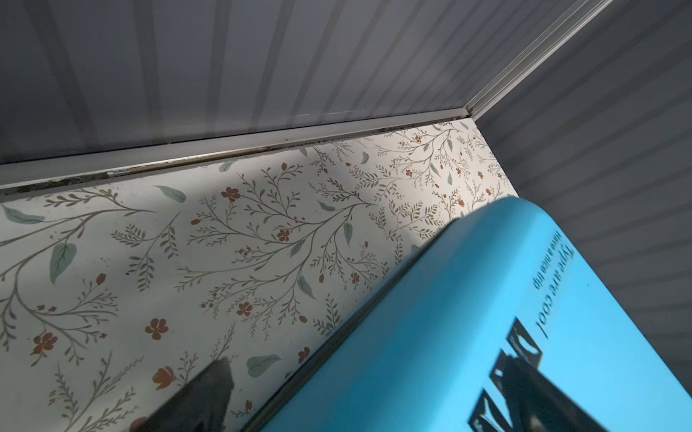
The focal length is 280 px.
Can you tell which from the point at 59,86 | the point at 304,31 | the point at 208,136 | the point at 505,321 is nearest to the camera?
the point at 505,321

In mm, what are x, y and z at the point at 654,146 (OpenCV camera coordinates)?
(586, -122, 489)

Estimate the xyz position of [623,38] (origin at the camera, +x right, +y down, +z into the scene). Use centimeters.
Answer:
(52.2, -31.2, 48.8)

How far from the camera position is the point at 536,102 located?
62.7 cm

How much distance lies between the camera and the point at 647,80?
47.6 centimetres

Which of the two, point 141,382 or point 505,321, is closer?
point 505,321

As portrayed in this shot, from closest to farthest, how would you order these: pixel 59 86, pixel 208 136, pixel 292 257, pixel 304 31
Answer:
pixel 59 86
pixel 304 31
pixel 292 257
pixel 208 136

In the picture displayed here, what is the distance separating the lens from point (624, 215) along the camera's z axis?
1.805 ft

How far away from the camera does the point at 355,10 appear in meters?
0.305

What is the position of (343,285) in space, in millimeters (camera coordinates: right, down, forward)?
(-1, 83, 364)

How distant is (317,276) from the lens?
35.4cm

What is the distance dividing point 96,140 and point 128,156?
0.093 ft

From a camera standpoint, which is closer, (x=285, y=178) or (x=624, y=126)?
(x=285, y=178)

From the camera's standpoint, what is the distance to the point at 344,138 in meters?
0.469

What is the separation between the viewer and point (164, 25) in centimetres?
23.8

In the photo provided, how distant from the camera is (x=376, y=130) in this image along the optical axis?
51.8 cm

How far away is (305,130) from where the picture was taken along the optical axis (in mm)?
446

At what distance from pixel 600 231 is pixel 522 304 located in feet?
2.067

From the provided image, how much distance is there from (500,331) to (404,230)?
303mm

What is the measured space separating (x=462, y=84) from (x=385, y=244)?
410mm

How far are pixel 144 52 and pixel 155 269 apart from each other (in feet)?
0.596

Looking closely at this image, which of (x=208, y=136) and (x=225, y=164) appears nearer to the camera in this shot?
(x=225, y=164)

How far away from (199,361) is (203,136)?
9.86 inches
